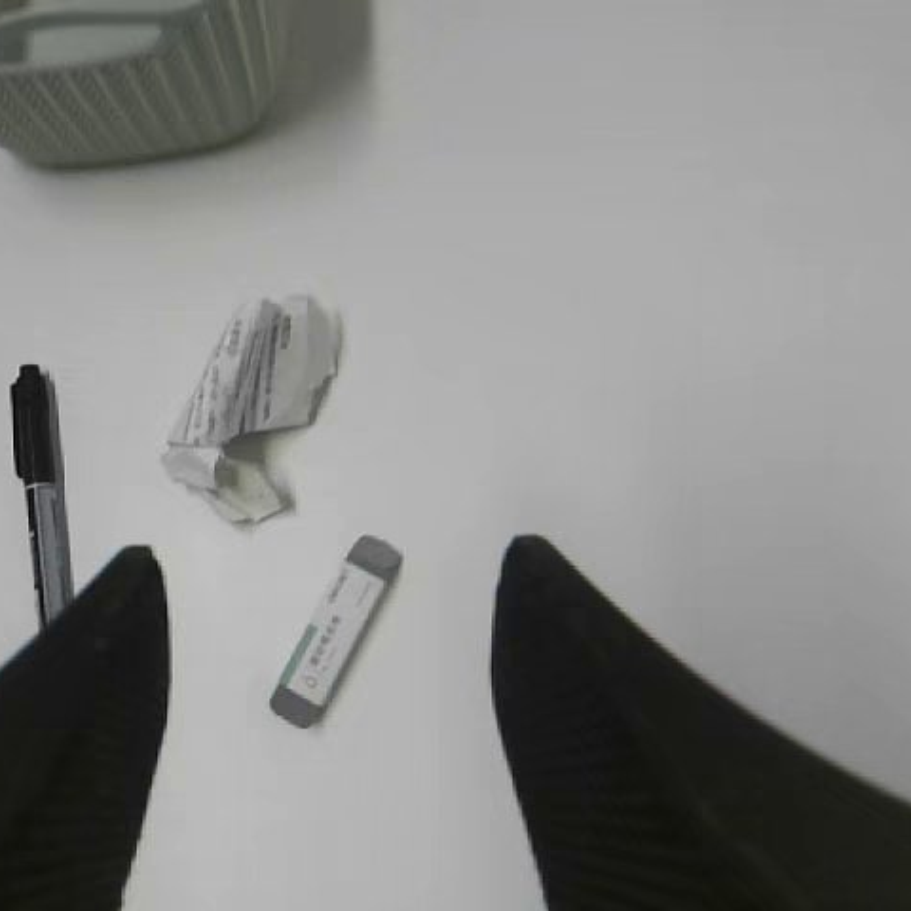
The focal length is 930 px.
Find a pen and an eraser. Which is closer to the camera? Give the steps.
Pen: pixel (37, 441), depth ≈ 33.5 cm
Eraser: pixel (323, 653), depth ≈ 29.4 cm
Compare the depths: 29.4 < 33.5
Closer to the camera: eraser
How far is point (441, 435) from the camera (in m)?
0.33
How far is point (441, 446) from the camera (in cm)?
32.4
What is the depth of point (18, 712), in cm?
8.1
